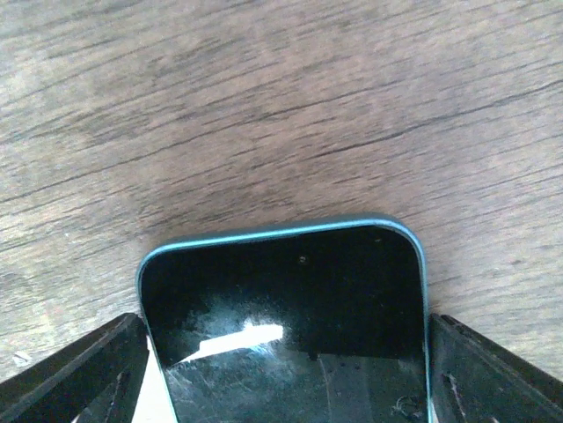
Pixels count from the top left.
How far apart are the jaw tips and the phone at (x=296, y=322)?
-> 9 millimeters
